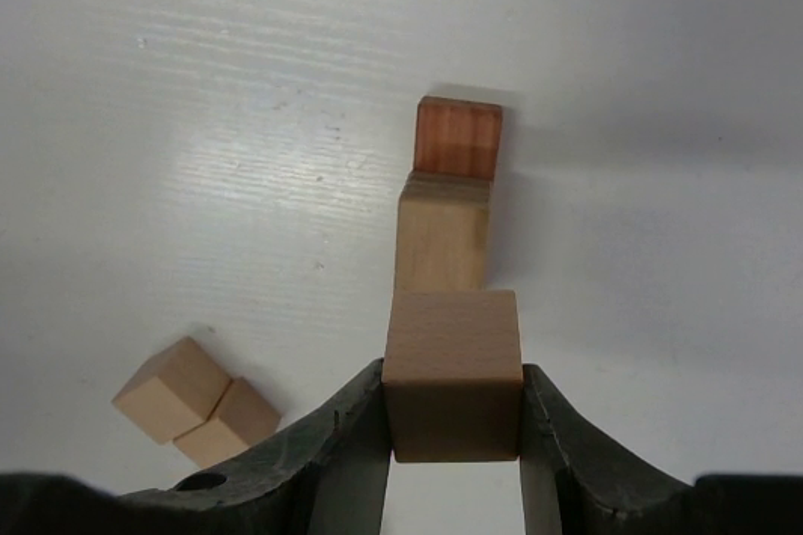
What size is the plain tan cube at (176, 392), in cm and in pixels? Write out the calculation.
True span ≈ 3.7 cm
Edge pixels: (145, 365), (206, 418)
Span in pixels = √((206 - 145)² + (418 - 365)²) = 81 px
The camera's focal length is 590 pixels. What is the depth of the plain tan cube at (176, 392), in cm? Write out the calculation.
Depth = focal length × true span / span in pixels = 590 × 3.7 / 81 = 27.0 cm
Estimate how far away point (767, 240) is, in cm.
24.0
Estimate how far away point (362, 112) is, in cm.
21.9
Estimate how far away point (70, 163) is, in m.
0.23
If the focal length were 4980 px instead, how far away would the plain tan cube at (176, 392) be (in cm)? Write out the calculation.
Depth = focal length × true span / span in pixels = 4980 × 3.7 / 81 = 227.5 cm
